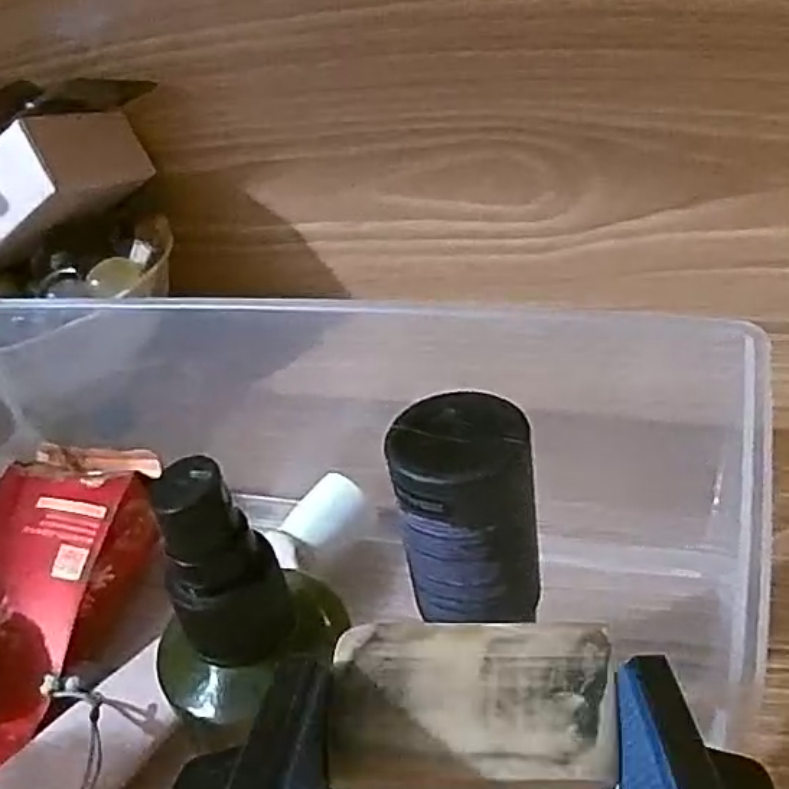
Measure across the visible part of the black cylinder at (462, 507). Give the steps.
True span ~ 2.3 cm
Endpoints: (401, 512), (533, 503)
Span in pixels = sqrt((533 - 401)**2 + (512 - 503)**2) = 132 px
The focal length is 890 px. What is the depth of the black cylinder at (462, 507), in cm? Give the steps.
Distance from the camera = focal length * true span / span in pixels = 890 * 2.3 / 132 = 15.5 cm
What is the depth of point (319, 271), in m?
0.366
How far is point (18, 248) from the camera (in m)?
0.309
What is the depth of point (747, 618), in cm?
14.0
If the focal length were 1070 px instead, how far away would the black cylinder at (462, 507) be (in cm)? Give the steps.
Distance from the camera = focal length * true span / span in pixels = 1070 * 2.3 / 132 = 18.6 cm
